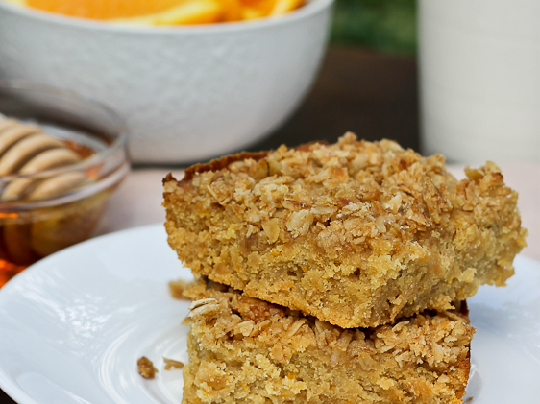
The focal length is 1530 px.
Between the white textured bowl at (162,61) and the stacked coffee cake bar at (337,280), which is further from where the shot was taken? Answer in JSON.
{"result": "white textured bowl"}

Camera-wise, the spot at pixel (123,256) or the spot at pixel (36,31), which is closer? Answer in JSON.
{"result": "spot at pixel (123,256)"}

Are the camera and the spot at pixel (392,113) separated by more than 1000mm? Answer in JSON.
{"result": false}

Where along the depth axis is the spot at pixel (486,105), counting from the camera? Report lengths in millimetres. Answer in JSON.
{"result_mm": 492}

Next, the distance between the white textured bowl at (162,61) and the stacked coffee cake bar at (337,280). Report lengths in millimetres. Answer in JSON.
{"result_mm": 142}

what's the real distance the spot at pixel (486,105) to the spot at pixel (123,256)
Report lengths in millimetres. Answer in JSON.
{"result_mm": 142}

